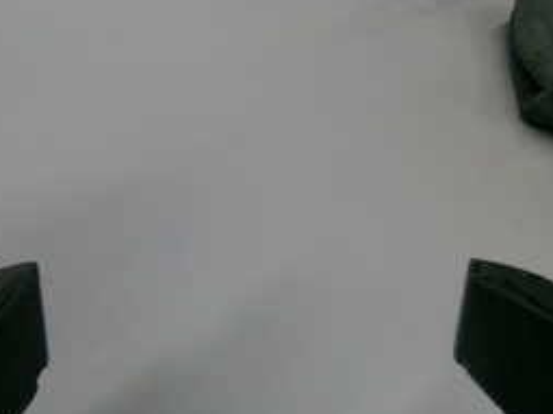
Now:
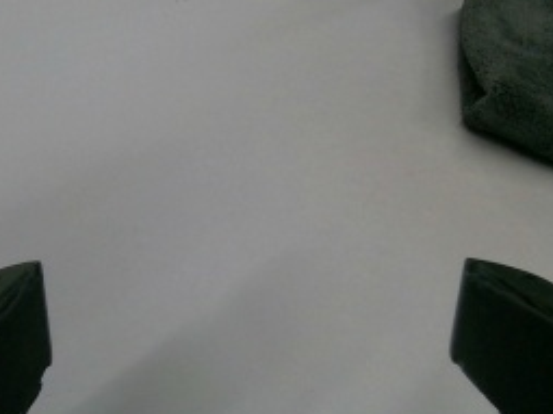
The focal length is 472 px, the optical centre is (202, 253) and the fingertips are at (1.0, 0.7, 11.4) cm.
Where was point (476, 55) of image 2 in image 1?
[532, 57]
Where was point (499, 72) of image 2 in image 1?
out of view
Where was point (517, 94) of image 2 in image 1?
out of view
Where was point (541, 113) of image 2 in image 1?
out of view
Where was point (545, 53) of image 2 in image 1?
out of view
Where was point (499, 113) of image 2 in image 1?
out of view
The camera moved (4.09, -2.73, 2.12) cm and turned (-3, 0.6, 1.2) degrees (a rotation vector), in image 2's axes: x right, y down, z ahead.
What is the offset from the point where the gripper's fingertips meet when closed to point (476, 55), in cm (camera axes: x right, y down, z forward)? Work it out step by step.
Same point in image 1: (532, 57)
Lens distortion: small
Corrected for the turn = (532, 57) rotated by (3, -0.6, -1.2) degrees = (528, 22)
Shift in x = 528 - 476 = 52 px
Pixels from centre = 528 - 202 = 326 px
Depth = (focal length × move right - pixels from centre × move ahead) / shift = (472 × 4.09 - 326 × 2.12) / 52 = (1930.48 - 691.12) / 52 = 1239.36 / 52 = 23.8 cm
Right of the camera = (x - centre x) × depth / focal length = (476 - 202) × 23.8 / 472 = 13.8 cm
Down from the camera = (y - centre y) × depth / focal length = (55 - 253) × 23.8 / 472 = -10.0 cm
Offset = (right, down, depth) - fingertips = (13.8, -10.0, 23.8) - (1.0, 0.7, 11.4) = (12.8, -10.7, 12.4) cm
Would the fingertips close on that exact spot? no
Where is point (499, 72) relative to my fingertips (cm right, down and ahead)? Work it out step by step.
Same point in image 1: out of view, so can't triangulate
Estimated depth ≈ 21.2 cm
Right of the camera ≈ 13.5 cm
Down from the camera ≈ -8.2 cm
Offset = (right, down, depth) - fingertips = (13.5, -8.2, 21.2) - (1.0, 0.7, 11.4) = (12.5, -8.9, 9.8) cm
Would the fingertips close on that exact spot? no
